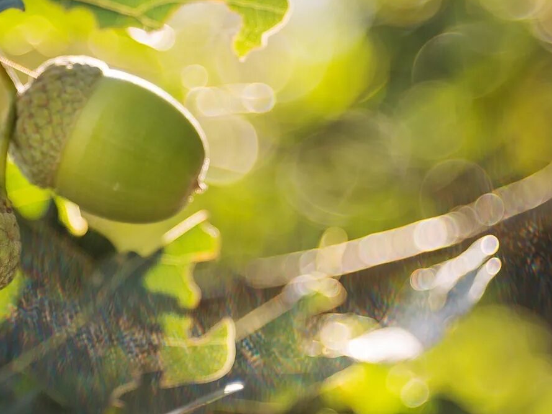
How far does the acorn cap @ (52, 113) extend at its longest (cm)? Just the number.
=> 1.7
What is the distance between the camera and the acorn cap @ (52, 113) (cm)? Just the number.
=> 16.2
